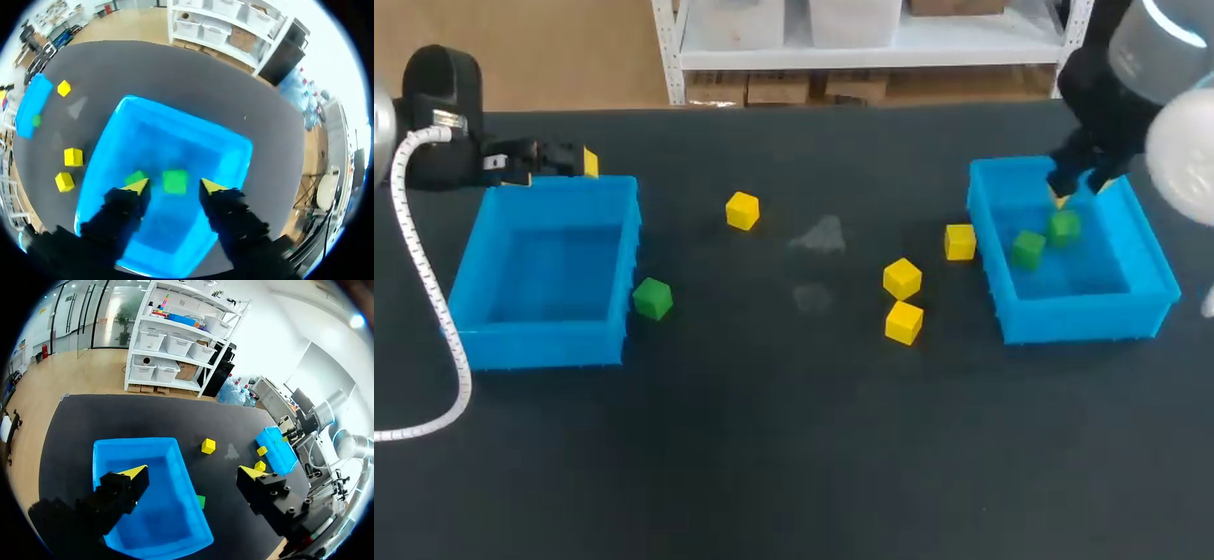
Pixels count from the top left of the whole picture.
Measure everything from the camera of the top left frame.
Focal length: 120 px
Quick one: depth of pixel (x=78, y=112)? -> Pixel (x=78, y=112) is at a depth of 213 mm.
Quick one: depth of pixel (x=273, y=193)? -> Pixel (x=273, y=193) is at a depth of 175 mm.
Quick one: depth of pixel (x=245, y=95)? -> Pixel (x=245, y=95) is at a depth of 227 mm.
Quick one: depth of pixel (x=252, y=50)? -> Pixel (x=252, y=50) is at a depth of 1035 mm.
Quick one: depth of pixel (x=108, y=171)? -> Pixel (x=108, y=171) is at a depth of 154 mm.
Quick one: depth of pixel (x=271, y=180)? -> Pixel (x=271, y=180) is at a depth of 182 mm.
